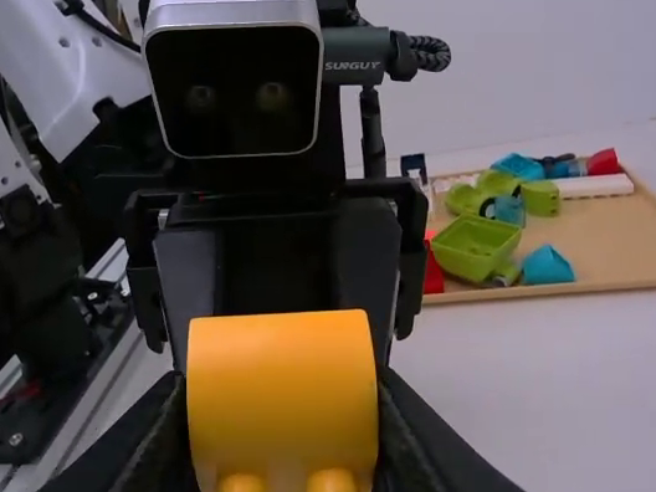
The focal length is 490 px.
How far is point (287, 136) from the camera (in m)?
0.132
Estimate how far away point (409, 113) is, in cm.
74.9
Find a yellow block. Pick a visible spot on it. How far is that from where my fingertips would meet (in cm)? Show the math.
Where the fingertips would meet: at (280, 395), depth ~ 9.5 cm
Yellow block: at (282, 388), depth ~ 8.2 cm
Ahead = object depth - fingertip depth = 8.2 - 9.5 = -1.3 cm
Right of the fingertips ~ 0.0 cm
Down from the fingertips ~ -0.6 cm
Straight-line distance = sqrt(ahead**2 + right**2 + down**2) = sqrt((-1.3)**2 + 0.0**2 + (-0.6)**2) = 1.4 cm
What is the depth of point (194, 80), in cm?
11.5
